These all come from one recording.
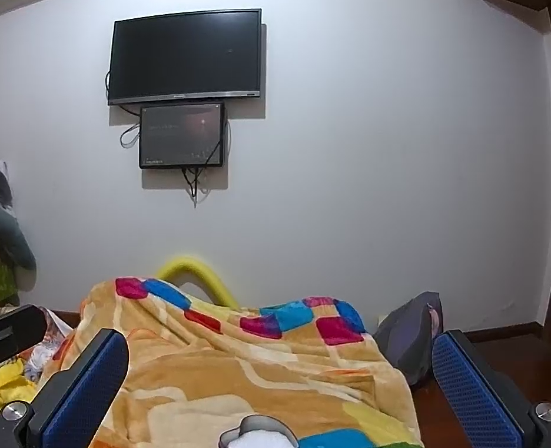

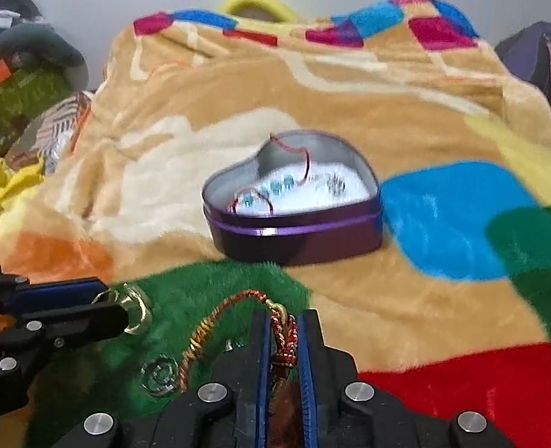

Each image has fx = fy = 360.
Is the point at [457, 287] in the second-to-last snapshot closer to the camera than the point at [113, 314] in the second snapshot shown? Nope
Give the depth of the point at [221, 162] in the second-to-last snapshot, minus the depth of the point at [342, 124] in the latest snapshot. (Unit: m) 1.28
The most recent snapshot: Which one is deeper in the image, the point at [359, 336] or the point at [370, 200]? point at [370, 200]
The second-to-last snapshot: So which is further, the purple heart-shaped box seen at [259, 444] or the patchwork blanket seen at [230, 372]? patchwork blanket
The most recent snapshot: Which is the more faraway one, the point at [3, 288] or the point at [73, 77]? point at [73, 77]
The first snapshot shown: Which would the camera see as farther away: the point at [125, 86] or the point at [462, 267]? point at [462, 267]
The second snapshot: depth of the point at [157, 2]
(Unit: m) 1.29
